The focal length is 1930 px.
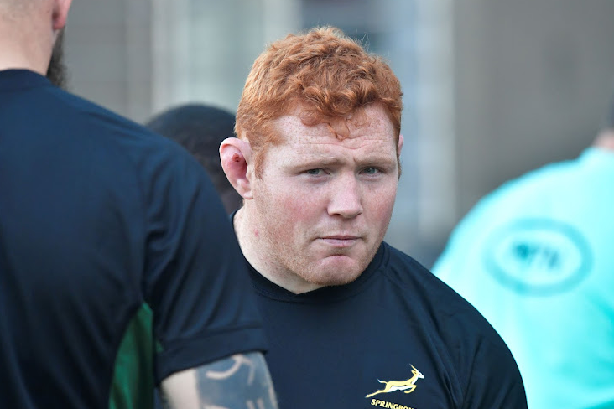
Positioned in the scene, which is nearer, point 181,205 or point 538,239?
point 181,205

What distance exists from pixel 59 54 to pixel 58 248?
867 millimetres

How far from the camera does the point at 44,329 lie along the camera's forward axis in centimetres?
342

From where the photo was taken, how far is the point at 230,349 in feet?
11.6

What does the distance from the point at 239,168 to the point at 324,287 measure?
0.39m

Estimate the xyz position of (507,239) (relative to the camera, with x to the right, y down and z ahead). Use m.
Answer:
(0.85, 0.15, 8.16)

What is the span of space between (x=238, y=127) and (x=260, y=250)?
13.5 inches

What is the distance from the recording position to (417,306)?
16.3 feet

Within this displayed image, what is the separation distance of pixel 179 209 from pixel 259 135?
1351 mm

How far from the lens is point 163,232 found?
351cm

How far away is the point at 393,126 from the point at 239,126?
436 mm

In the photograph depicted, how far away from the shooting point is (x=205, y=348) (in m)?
3.53

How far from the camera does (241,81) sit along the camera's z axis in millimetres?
19797

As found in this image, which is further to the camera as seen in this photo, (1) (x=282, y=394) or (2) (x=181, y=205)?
(1) (x=282, y=394)

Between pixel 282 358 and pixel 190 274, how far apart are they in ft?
4.15

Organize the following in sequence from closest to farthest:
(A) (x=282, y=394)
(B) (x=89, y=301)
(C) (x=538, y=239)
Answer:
(B) (x=89, y=301) → (A) (x=282, y=394) → (C) (x=538, y=239)

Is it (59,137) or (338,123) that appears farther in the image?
(338,123)

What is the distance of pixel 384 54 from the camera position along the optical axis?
18530 millimetres

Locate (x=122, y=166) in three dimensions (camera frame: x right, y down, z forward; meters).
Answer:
(-0.34, -0.07, 3.51)

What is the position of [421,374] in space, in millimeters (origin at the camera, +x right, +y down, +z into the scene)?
(279, 414, 4707)

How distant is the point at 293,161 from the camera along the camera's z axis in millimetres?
4711

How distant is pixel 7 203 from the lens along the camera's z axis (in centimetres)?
342

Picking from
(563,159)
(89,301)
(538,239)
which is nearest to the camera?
(89,301)
